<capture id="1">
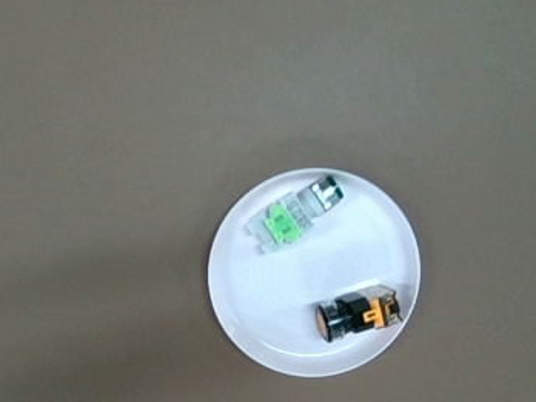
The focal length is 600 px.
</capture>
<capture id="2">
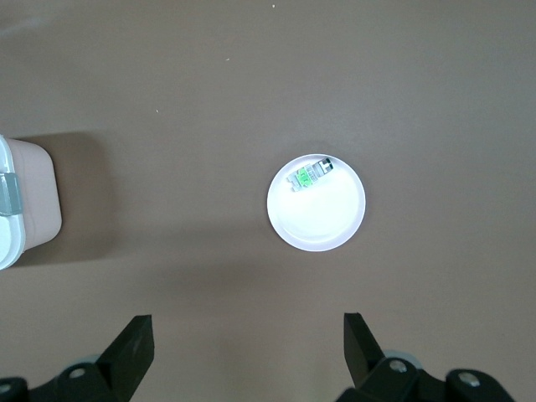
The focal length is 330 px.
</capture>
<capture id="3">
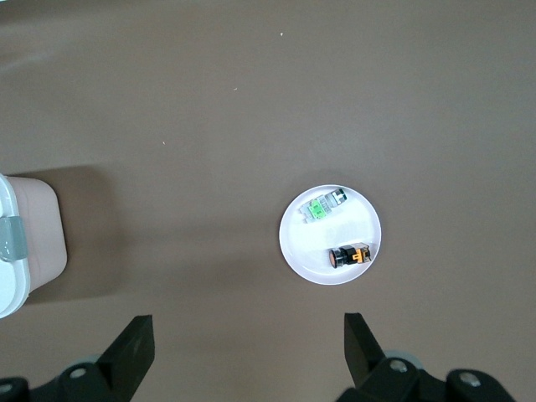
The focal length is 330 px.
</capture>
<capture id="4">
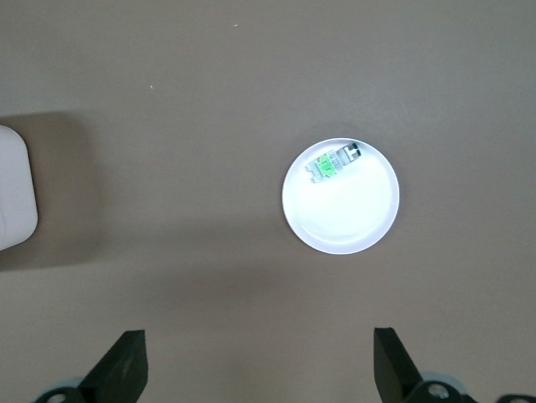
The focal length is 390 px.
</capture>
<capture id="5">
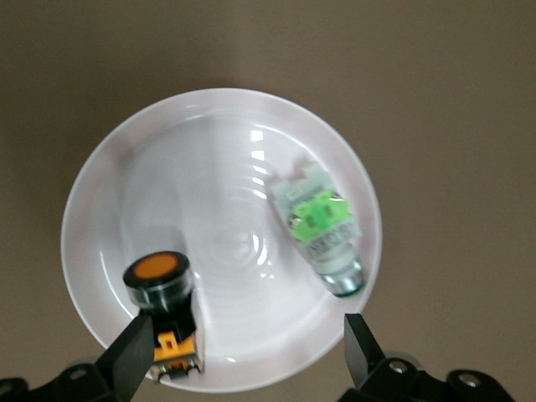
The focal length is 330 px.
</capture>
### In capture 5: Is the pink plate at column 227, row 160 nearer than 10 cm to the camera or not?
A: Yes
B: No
B

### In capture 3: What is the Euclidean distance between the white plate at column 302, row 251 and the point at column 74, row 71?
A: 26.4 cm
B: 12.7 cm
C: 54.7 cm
C

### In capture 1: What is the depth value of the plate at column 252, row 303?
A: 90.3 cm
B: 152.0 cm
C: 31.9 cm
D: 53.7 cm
D

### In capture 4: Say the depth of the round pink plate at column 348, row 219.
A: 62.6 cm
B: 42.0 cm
A

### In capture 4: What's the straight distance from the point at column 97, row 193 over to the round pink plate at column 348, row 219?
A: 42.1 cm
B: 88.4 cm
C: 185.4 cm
A

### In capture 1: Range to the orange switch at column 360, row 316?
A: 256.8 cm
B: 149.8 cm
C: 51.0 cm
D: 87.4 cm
C

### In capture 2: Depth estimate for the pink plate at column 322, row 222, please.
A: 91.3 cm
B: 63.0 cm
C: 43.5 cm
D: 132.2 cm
B

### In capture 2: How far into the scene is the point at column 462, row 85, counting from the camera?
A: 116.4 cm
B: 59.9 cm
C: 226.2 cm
B

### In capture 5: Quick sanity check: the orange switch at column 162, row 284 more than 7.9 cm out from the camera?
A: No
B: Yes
B

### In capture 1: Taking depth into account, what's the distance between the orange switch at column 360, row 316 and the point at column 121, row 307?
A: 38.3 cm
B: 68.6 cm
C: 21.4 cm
C

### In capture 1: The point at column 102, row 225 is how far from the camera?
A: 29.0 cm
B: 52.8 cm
B

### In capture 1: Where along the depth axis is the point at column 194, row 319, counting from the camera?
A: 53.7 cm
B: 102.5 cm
A

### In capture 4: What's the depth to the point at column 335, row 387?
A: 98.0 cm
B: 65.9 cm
B

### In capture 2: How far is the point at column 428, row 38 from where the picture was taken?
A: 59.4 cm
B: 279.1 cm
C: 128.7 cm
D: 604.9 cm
A

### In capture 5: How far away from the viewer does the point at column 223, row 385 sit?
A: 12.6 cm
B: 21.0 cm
B

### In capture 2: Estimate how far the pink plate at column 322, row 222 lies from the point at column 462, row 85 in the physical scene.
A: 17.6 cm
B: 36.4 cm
B

